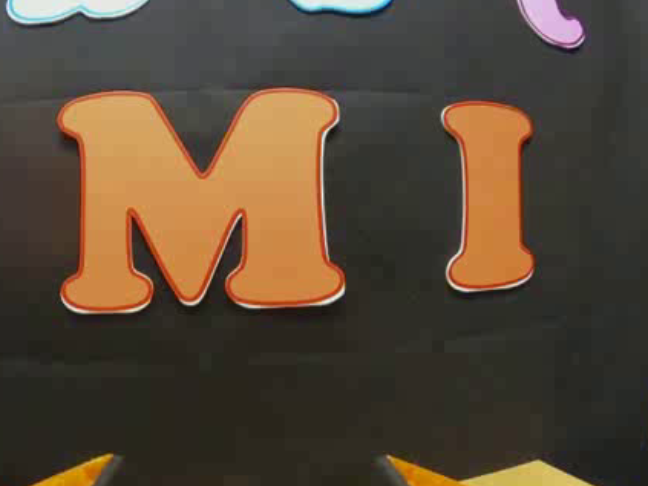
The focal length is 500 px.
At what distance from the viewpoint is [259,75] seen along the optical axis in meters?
0.468

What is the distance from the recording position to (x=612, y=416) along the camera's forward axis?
0.613m

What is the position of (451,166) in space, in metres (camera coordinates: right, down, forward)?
(0.144, -0.097, 0.532)

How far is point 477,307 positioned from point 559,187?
0.218 m

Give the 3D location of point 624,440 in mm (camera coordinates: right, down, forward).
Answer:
(482, 336, 601)

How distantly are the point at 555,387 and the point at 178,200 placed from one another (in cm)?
58.4

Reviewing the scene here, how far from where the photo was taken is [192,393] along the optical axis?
1.515ft

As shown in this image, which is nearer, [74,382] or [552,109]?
[74,382]

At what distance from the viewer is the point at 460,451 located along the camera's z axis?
0.557 meters

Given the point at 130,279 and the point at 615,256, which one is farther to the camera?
the point at 615,256

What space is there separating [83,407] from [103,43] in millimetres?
424

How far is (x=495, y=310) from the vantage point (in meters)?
0.563

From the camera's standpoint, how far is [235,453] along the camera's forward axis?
0.477 metres

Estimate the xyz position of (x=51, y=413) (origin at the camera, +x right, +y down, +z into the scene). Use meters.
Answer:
(-0.269, 0.197, 0.411)

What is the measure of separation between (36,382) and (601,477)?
815 mm

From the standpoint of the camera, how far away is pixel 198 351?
0.463 metres

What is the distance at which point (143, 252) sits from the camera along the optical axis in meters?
0.444

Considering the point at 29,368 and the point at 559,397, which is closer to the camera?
the point at 29,368

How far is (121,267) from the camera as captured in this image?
1.420 ft

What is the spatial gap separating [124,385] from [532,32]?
69.7 centimetres

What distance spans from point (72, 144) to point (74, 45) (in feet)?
0.410
